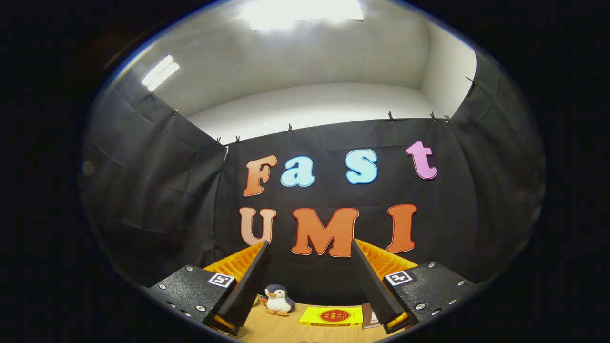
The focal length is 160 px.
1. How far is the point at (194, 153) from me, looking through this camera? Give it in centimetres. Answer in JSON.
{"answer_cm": 107.9}
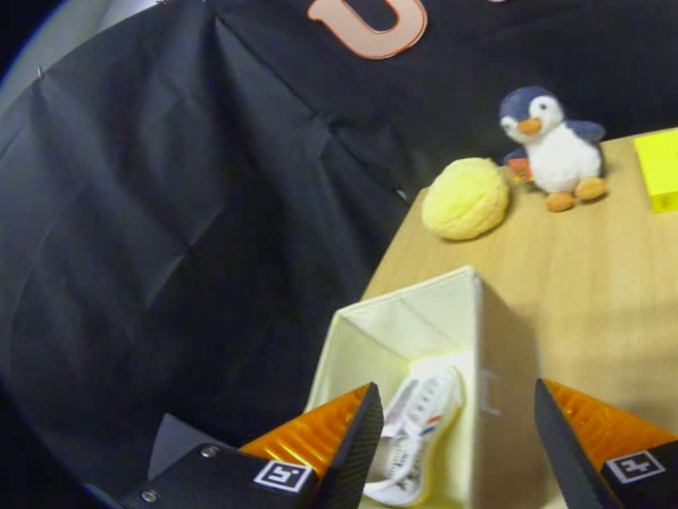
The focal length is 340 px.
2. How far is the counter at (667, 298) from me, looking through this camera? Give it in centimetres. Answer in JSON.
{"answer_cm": 24.0}
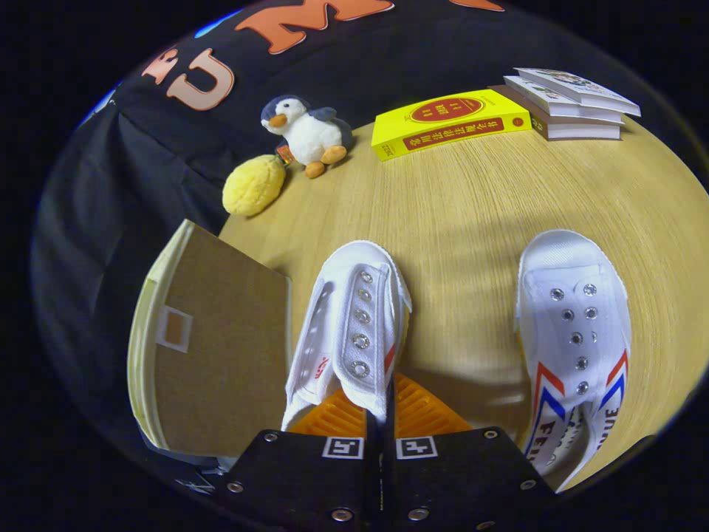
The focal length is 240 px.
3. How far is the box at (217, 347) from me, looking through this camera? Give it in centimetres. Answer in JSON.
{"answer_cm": 18.2}
